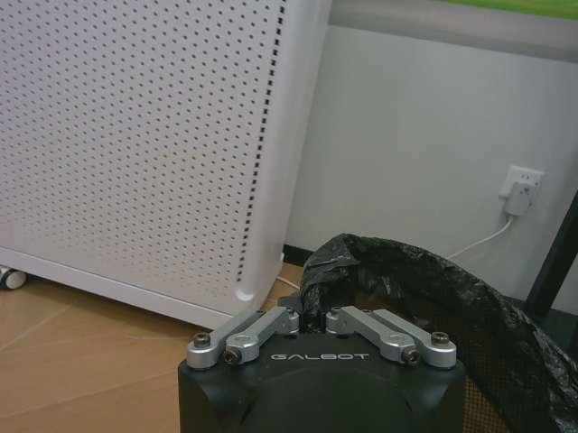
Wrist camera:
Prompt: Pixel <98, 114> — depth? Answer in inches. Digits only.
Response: 23.1

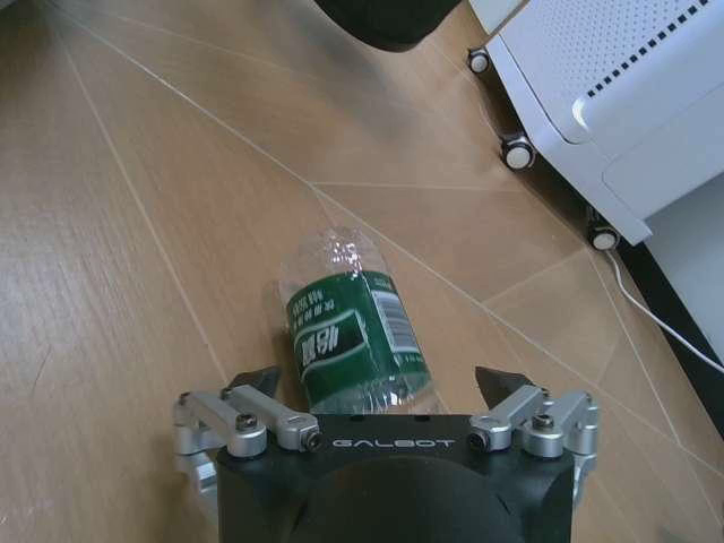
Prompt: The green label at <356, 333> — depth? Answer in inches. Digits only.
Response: 7.9

